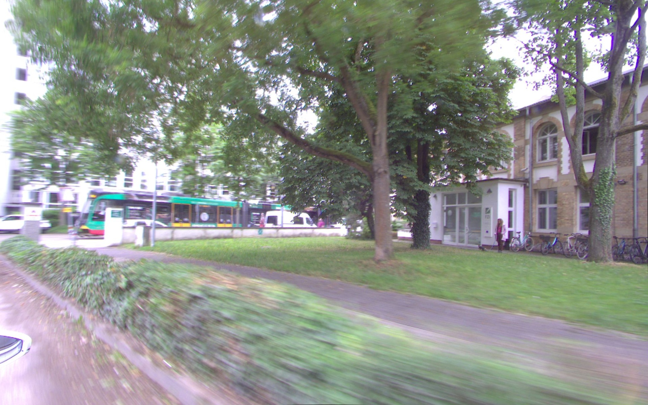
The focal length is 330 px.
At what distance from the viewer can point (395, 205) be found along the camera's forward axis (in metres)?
13.0

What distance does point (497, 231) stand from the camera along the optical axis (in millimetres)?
16443

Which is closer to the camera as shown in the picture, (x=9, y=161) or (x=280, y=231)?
(x=280, y=231)

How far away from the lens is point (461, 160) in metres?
13.4

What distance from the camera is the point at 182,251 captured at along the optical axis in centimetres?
1224

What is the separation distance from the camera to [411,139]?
15.7m

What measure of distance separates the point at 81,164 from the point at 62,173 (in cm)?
250

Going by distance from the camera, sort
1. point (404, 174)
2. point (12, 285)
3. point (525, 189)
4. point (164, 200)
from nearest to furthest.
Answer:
point (12, 285), point (404, 174), point (525, 189), point (164, 200)

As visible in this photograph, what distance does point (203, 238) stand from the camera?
19511 mm

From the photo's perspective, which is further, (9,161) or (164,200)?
(9,161)

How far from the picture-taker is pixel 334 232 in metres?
29.1

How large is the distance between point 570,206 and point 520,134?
191 inches

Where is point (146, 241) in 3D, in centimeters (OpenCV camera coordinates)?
(-797, 139, 1484)

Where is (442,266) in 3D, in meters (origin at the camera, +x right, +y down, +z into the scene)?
(3.28, 1.54, 9.22)

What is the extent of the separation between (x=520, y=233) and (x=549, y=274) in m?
11.6

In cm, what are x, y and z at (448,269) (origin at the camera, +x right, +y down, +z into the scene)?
(331, 156, 882)

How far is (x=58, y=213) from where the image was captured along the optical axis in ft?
114

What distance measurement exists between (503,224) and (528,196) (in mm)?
3668

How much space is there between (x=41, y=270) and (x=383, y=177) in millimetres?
8142

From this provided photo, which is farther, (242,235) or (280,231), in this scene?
(280,231)

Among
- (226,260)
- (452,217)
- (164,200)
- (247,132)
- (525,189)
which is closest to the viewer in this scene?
(247,132)

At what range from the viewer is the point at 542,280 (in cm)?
735

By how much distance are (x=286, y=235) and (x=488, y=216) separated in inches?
533
